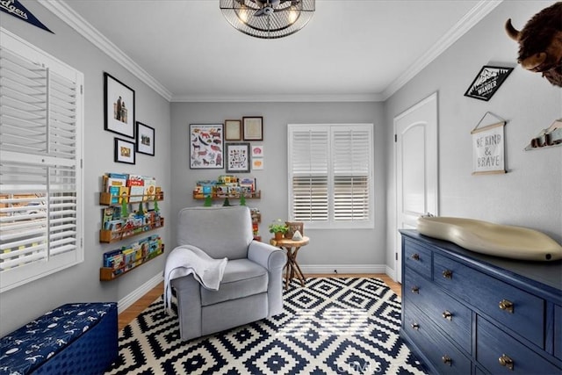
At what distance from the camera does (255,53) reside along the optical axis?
98.8 inches

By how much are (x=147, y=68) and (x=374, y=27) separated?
7.64 ft

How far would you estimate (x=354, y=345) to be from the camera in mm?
2045

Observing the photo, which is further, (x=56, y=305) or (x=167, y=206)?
(x=167, y=206)

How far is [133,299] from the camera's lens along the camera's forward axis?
9.14 ft

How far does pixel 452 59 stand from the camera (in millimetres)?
2225

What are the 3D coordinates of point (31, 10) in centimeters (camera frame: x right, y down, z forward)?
(-162, -115, 169)

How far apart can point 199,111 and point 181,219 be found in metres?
1.75

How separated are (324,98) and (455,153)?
194 cm

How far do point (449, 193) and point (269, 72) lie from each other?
2.19 m

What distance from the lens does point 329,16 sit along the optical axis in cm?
198

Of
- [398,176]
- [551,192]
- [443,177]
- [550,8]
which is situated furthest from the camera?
[398,176]

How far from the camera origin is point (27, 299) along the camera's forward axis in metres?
1.66

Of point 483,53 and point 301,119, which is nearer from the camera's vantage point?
point 483,53

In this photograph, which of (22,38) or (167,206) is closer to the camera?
(22,38)

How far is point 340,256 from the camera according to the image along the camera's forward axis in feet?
12.1

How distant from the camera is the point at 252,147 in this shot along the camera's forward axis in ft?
12.1

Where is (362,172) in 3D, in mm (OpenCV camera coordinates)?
(1139, -209, 3666)

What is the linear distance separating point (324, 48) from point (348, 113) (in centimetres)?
138

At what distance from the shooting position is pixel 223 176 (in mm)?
3666

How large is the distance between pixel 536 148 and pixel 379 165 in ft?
7.16

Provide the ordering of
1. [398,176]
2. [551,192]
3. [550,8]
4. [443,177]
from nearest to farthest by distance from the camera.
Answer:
[550,8] → [551,192] → [443,177] → [398,176]

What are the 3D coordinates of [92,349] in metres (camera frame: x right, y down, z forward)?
(-1.17, 1.01, 1.63)
